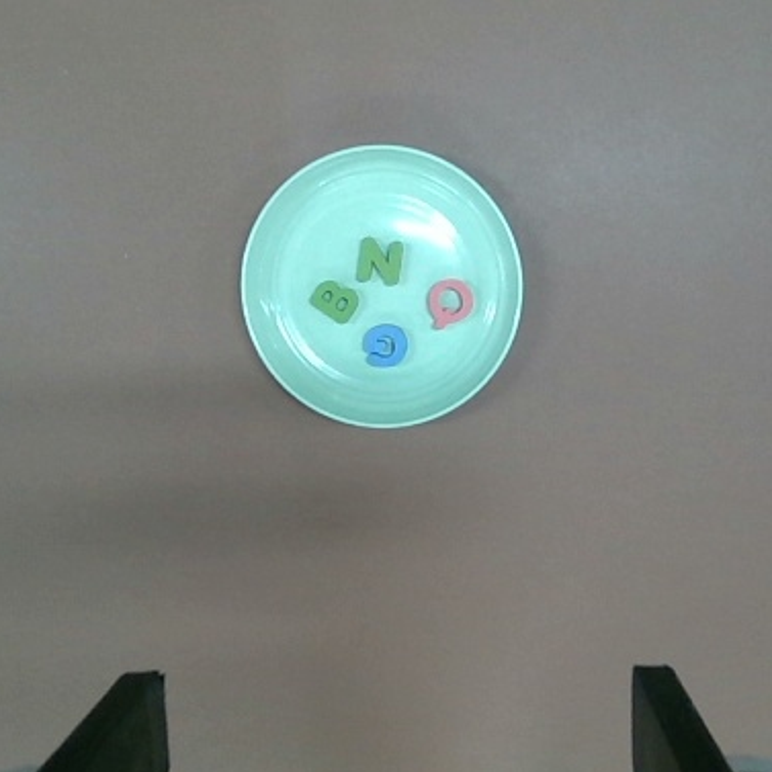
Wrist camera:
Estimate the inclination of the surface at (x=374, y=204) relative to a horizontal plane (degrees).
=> 2
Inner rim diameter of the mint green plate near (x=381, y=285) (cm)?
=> 19
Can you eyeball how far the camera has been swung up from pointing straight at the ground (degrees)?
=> 10
